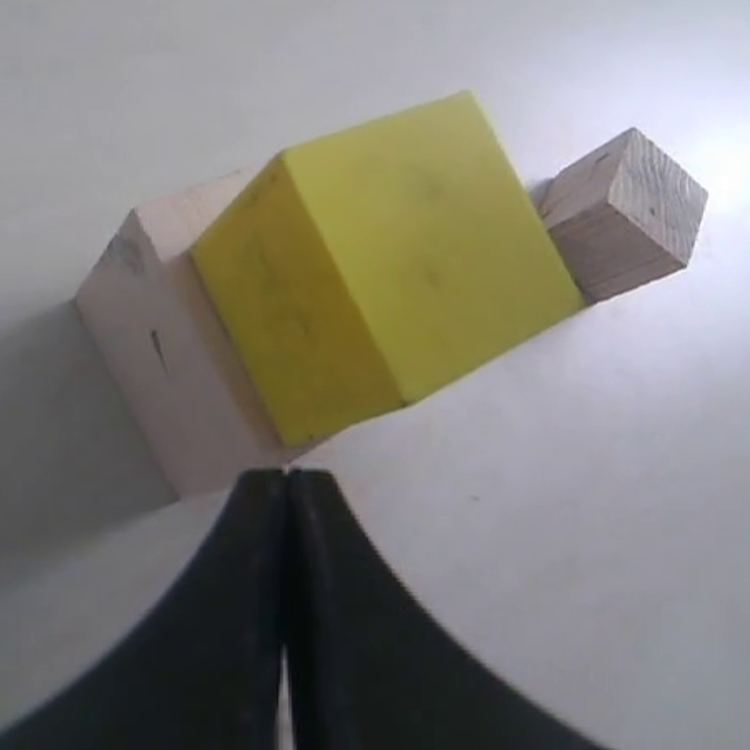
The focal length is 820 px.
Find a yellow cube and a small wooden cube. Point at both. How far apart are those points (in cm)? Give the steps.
Yellow cube: at (385, 257), depth ≈ 17.4 cm
Small wooden cube: at (624, 209), depth ≈ 35.2 cm
Offset in the image plane ≈ 12.7 cm
Depth offset = 35.2 − 17.4 = 17.8 cm
Straight-line distance = √(offset in the image plane² + depth offset²) = √(12.7² + 17.8²) = 21.9 cm
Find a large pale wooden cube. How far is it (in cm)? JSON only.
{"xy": [157, 329], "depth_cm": 23.8}
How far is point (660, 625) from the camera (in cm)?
35.7
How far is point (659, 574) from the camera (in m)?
0.365
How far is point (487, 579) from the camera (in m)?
0.326
